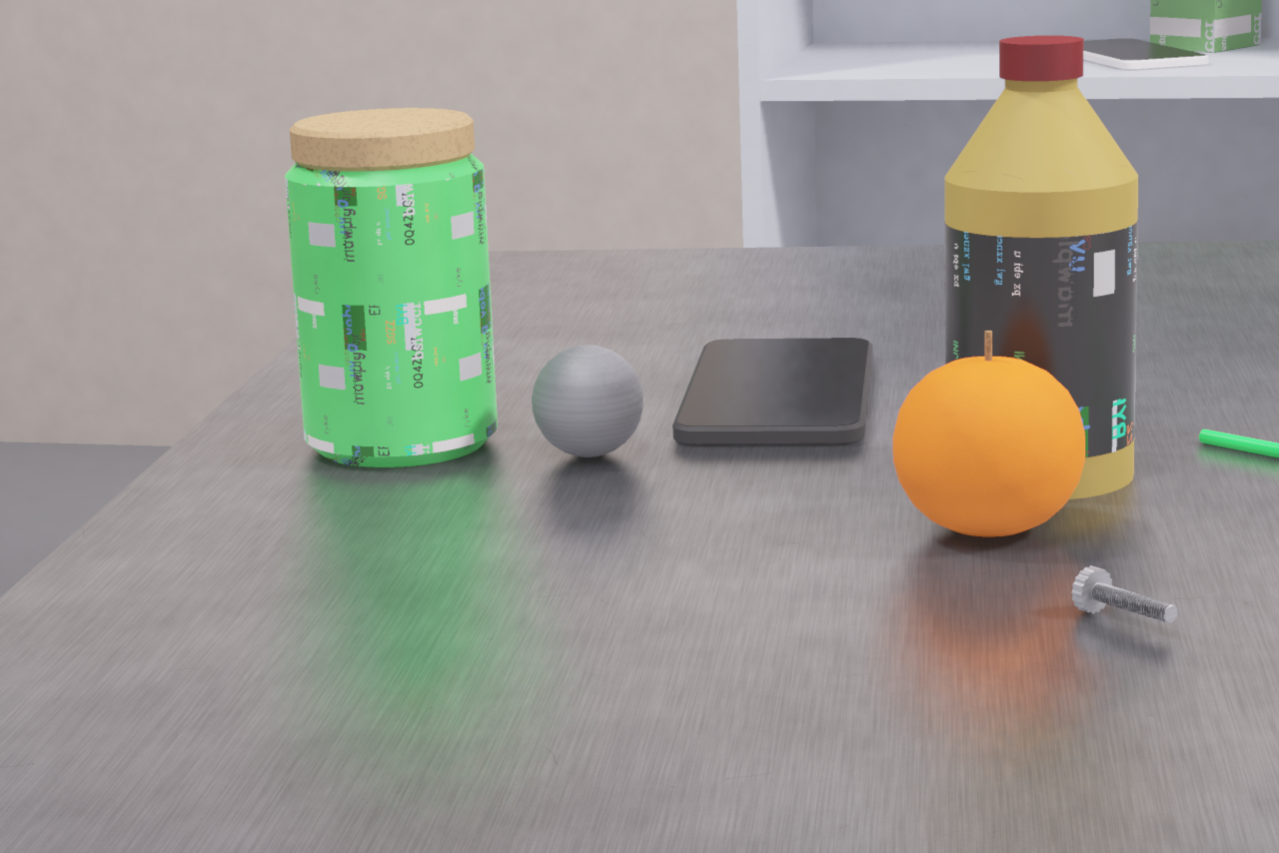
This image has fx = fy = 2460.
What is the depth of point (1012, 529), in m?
0.84
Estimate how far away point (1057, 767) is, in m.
0.66
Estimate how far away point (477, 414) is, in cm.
97.5
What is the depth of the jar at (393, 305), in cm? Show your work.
Physical size ≈ 14.2 cm
Opposite edges: (379, 108), (405, 465)
Size in the image = √((405 − 379)² + (465 − 108)²) = 358 px
Distance = focal length × physical size ÷ size in the image = 2460 × 14.2 ÷ 358 = 97.6 cm
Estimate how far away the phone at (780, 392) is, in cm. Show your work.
Physical size ≈ 7.6 cm
Opposite edges: (685, 392), (868, 392)
Size in the image = 868 − 685 = 183 px
Distance = focal length × physical size ÷ size in the image = 2460 × 7.6 ÷ 183 = 102.2 cm
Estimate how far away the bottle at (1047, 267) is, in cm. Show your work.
Physical size ≈ 6.8 cm
Opposite edges: (945, 267), (1136, 267)
Size in the image = 1136 − 945 = 191 px
Distance = focal length × physical size ÷ size in the image = 2460 × 6.8 ÷ 191 = 87.6 cm
